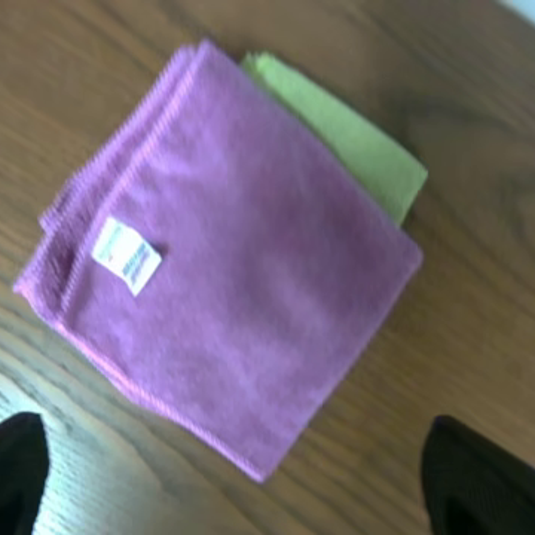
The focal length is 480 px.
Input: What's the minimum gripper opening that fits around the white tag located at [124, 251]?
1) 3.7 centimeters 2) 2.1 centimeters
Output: 2
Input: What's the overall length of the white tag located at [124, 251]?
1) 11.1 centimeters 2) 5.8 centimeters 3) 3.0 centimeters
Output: 3
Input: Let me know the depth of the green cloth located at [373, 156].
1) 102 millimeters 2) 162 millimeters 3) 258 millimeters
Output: 3
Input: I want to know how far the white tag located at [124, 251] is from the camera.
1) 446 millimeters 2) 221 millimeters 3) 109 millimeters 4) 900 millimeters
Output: 2
